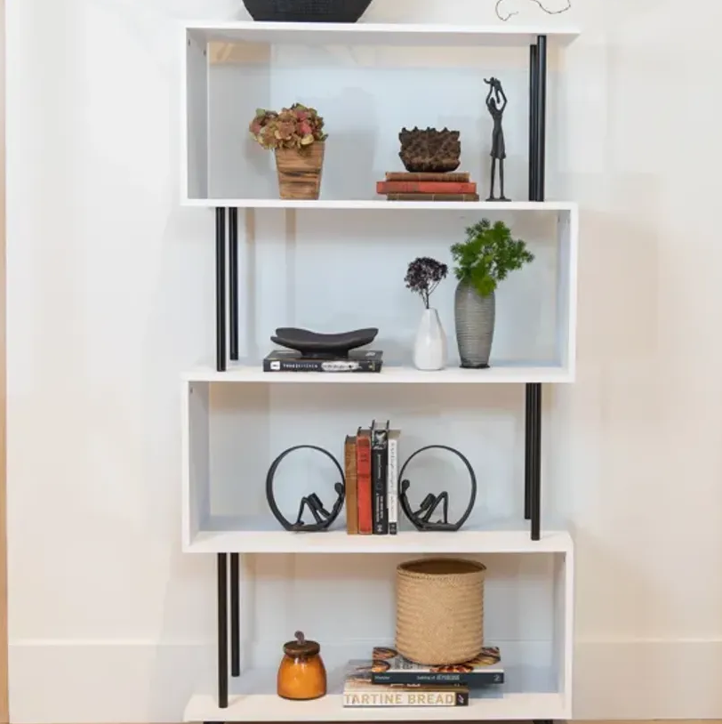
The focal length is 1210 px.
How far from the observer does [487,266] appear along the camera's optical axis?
7.68 ft

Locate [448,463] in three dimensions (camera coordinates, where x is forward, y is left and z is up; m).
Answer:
(2.60, -0.19, -0.22)

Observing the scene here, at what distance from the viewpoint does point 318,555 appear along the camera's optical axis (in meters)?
2.62

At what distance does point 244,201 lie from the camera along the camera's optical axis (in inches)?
88.2

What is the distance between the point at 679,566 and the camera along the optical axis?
2.61m

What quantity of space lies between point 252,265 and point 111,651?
2.86ft

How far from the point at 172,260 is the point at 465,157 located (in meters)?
0.65

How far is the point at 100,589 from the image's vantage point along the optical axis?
2.62 meters

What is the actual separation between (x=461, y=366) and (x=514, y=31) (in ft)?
2.16

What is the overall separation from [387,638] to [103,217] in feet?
3.53

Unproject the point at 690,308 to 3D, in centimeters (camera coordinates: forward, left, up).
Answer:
(256, -70, 11)

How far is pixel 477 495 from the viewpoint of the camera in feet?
8.50

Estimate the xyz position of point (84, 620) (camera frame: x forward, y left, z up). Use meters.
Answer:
(2.62, 0.59, -0.55)

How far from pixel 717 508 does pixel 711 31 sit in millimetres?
1013

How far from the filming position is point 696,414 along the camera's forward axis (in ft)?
8.47

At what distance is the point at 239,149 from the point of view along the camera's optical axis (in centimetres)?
254

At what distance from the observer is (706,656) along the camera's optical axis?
2.62 metres

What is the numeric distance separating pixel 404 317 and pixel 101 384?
652 millimetres
